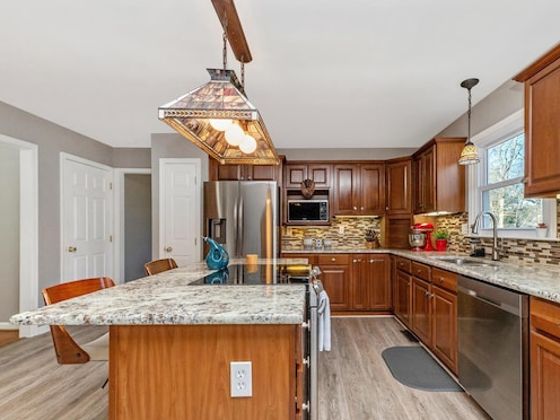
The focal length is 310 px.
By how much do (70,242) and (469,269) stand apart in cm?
453

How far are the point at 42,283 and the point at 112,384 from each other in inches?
135

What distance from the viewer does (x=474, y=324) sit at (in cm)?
184

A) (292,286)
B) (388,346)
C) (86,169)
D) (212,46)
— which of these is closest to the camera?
(292,286)

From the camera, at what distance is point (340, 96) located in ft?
9.81

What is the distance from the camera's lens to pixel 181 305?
114 cm

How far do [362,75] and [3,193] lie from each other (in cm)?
433

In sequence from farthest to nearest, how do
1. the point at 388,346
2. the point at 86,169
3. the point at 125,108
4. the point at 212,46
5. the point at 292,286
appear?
the point at 86,169 > the point at 125,108 > the point at 388,346 > the point at 212,46 > the point at 292,286

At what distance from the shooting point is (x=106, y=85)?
3.02 meters

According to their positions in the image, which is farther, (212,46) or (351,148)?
(351,148)

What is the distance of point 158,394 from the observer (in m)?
1.09

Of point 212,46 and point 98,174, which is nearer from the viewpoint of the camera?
point 212,46

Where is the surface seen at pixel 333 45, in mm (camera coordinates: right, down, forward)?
(379, -1108, 2177)

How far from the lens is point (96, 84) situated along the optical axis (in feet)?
9.86

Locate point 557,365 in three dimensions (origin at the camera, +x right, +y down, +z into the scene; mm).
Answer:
(1220, 681, 1204)

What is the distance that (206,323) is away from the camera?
3.25 ft

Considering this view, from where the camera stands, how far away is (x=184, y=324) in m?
1.04

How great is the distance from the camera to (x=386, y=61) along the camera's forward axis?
2.35 m

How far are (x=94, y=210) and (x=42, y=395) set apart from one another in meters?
2.87

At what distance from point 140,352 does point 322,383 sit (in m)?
1.62

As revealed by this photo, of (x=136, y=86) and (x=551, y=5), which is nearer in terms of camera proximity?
(x=551, y=5)

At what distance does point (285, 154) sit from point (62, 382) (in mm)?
3713

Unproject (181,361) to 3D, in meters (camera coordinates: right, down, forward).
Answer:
(-0.34, 0.53, 1.08)
